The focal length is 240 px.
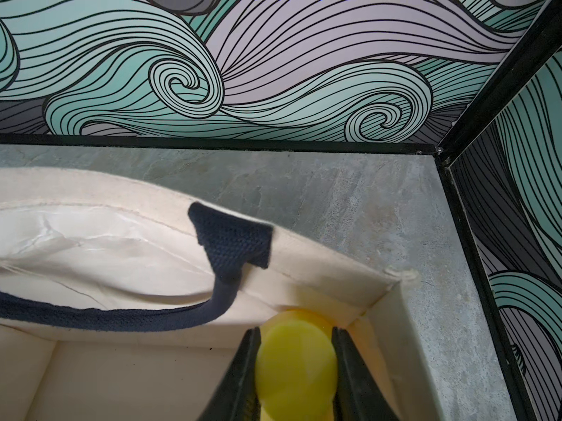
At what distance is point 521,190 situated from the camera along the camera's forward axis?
12.41 inches

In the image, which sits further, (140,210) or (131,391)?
(131,391)

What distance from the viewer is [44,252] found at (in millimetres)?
145

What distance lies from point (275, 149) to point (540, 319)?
1.495 ft

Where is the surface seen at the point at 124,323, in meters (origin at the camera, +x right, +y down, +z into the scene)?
(-0.120, 0.082, 0.191)

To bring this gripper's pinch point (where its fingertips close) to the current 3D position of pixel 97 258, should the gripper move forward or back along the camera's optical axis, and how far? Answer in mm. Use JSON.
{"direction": "forward", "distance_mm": 56}

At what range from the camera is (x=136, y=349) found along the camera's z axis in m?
0.280

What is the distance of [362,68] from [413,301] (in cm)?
32.1

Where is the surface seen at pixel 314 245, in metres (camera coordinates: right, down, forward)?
(0.015, 0.014, 0.103)

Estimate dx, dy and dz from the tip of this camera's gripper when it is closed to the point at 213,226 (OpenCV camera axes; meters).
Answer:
(-0.036, -0.043, 0.010)

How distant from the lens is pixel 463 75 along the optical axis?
1.118ft

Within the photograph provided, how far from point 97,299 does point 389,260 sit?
0.336 metres

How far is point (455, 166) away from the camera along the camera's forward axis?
0.440 meters

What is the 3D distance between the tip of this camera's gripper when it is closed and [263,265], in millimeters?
34

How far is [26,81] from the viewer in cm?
39.5

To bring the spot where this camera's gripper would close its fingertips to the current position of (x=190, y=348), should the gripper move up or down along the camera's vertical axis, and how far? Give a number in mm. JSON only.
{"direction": "down", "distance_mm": 99}

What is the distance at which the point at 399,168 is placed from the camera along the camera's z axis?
0.416 metres

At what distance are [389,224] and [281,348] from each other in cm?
33.7

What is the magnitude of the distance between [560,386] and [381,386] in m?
0.363

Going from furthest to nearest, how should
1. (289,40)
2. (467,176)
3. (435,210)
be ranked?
(467,176) → (435,210) → (289,40)

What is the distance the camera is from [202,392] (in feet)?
0.867

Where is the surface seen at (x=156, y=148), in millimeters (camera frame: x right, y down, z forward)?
(-217, -101, 426)

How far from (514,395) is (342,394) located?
0.382m

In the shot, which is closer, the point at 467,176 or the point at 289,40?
the point at 289,40

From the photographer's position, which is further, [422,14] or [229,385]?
[422,14]

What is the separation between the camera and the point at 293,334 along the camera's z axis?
0.080 m

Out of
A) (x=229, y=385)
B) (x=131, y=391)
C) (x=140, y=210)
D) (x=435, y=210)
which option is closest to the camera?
(x=229, y=385)
